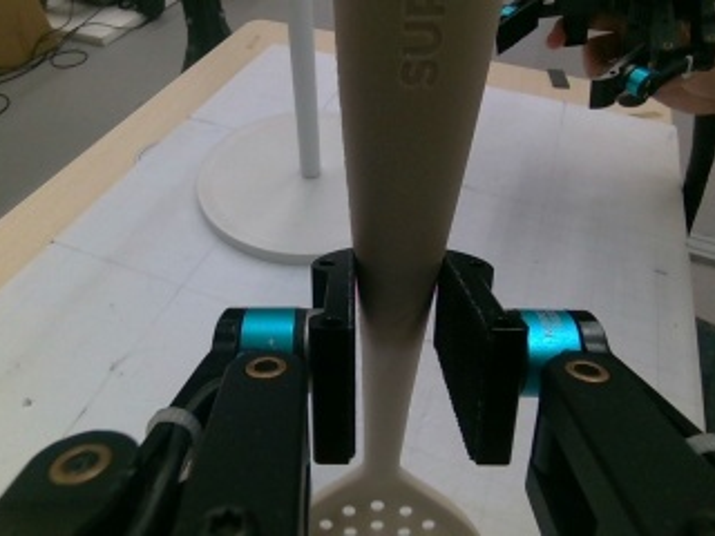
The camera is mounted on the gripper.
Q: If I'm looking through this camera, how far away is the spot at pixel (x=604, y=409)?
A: Estimated at 6.2 cm.
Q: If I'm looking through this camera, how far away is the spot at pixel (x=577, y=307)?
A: Estimated at 37.3 cm.
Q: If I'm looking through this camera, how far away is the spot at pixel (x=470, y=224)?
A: Estimated at 42.7 cm.
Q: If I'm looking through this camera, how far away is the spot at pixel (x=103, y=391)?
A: Estimated at 31.8 cm.
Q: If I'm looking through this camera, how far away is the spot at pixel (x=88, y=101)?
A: Estimated at 168.9 cm.
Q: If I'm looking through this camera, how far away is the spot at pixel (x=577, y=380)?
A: Estimated at 6.8 cm.
